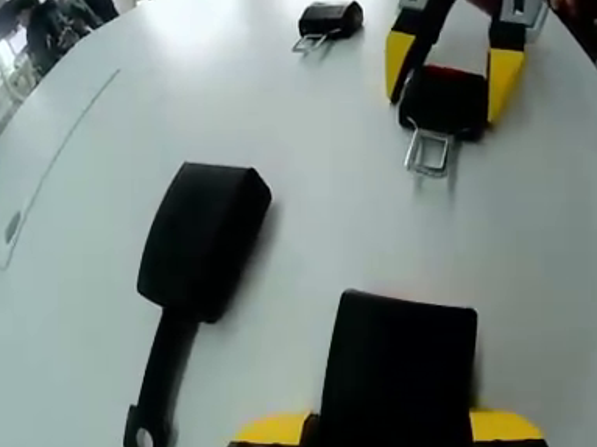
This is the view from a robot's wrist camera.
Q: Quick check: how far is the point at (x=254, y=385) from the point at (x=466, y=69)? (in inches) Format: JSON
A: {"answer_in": 9.6}
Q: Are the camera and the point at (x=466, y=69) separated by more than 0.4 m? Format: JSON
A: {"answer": false}
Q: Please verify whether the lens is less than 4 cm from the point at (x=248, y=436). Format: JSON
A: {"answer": false}
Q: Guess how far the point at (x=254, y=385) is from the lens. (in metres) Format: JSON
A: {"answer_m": 0.132}
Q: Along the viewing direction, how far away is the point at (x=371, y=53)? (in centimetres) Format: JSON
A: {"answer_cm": 23.5}
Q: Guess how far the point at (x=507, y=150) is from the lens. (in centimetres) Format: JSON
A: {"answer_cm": 15.8}
